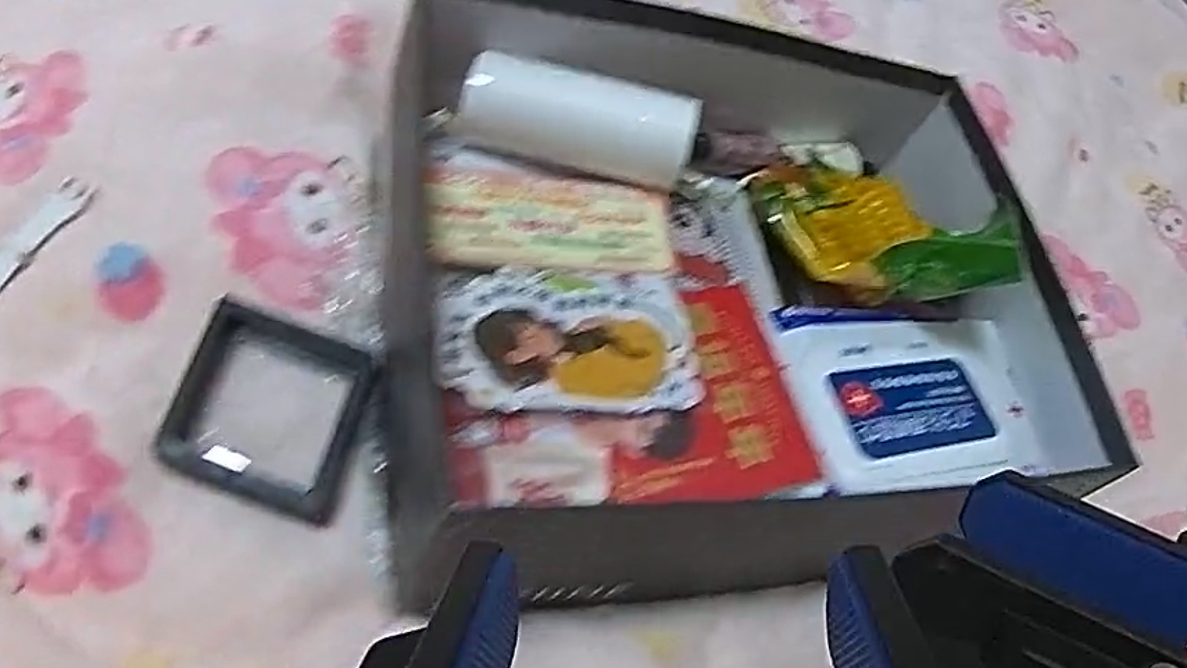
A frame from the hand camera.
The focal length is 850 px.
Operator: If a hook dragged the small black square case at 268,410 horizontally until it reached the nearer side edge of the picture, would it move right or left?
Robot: left
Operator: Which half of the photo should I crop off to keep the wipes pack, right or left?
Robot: left
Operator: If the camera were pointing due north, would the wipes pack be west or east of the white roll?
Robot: east
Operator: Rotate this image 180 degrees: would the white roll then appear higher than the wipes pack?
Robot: no
